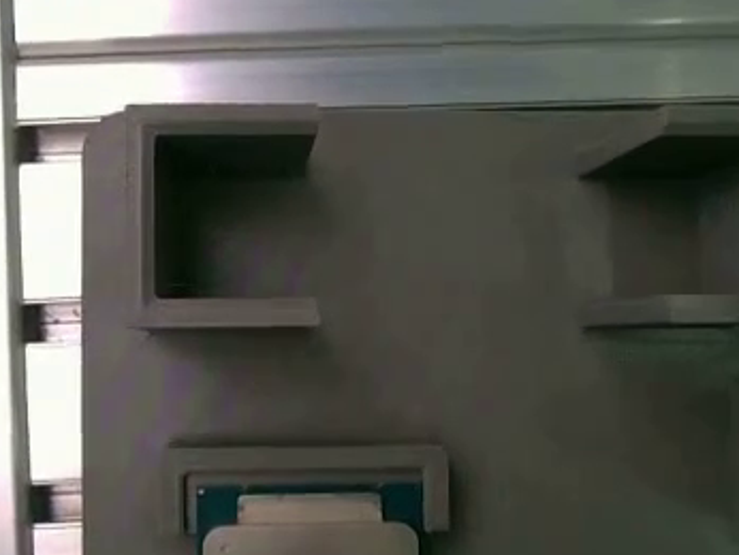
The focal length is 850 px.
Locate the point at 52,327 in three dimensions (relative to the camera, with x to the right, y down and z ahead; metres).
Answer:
(-0.071, 0.011, 0.183)

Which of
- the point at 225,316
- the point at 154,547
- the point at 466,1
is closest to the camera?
the point at 225,316

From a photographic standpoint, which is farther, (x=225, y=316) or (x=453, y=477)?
(x=453, y=477)

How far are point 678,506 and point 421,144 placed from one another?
98 mm

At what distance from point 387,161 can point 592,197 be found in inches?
1.80

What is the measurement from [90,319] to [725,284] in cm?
13.4

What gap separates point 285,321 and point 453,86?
0.267ft

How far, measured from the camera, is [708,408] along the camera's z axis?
0.194 m

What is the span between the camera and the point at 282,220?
185 millimetres

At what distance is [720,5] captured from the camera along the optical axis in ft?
0.686

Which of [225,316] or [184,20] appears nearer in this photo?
[225,316]

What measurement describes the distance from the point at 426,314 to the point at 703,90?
0.085 metres

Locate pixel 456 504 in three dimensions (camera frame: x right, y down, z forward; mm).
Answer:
(18, 49, 185)

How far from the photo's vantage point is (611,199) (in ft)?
0.637

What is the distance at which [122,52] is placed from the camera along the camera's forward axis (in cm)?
18.9

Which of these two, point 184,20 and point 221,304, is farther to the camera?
point 184,20

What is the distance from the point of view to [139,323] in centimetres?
13.9

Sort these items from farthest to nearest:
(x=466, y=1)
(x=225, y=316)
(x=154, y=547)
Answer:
1. (x=466, y=1)
2. (x=154, y=547)
3. (x=225, y=316)

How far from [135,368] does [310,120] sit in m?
0.069

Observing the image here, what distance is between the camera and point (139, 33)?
18.9 cm

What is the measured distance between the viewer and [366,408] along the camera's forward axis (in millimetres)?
184

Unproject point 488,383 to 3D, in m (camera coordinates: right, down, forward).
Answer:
(0.025, 0.023, 0.188)

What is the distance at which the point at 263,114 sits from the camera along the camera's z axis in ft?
0.477
